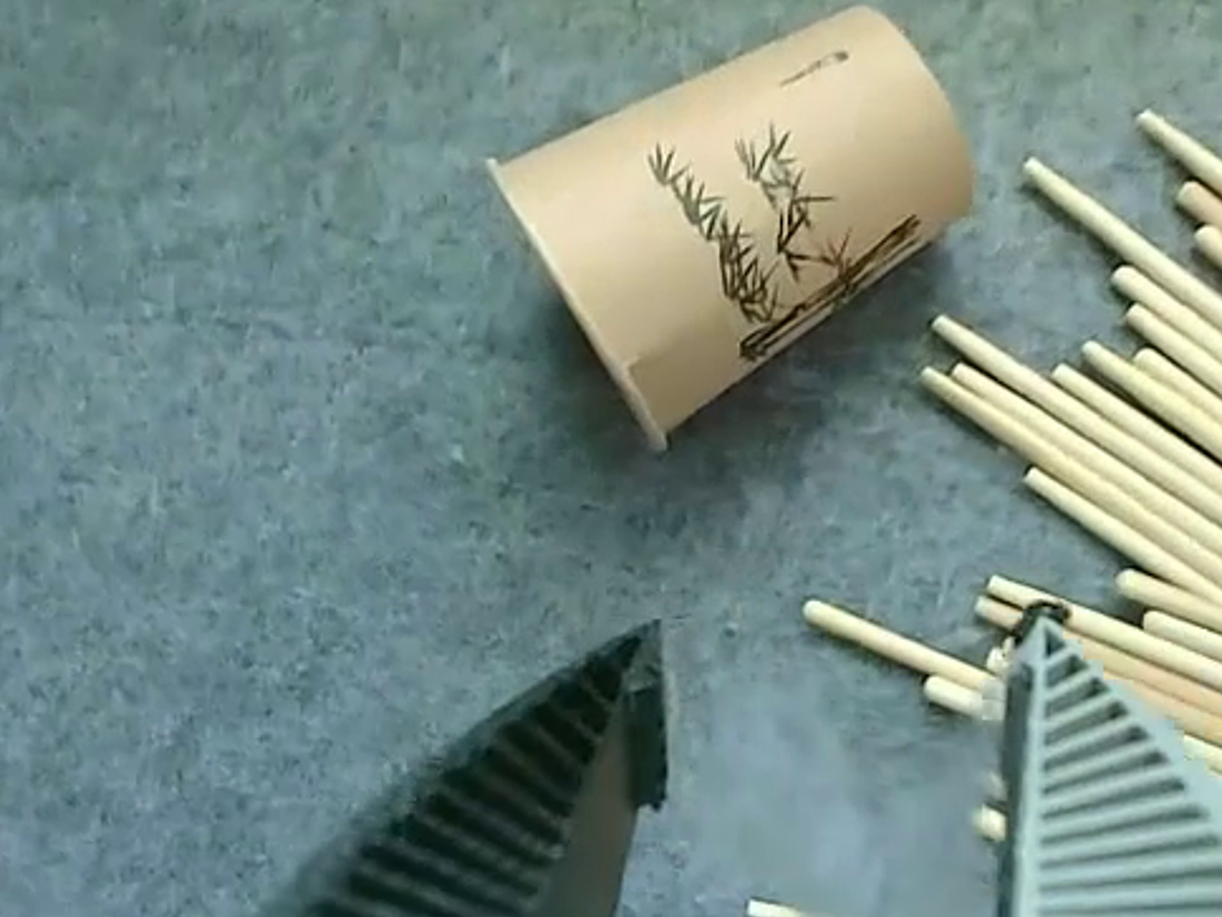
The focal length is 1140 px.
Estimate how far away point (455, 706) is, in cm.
28.1
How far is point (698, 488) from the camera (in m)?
0.277
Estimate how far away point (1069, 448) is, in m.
0.255
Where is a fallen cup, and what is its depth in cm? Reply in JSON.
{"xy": [738, 213], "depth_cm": 22.6}
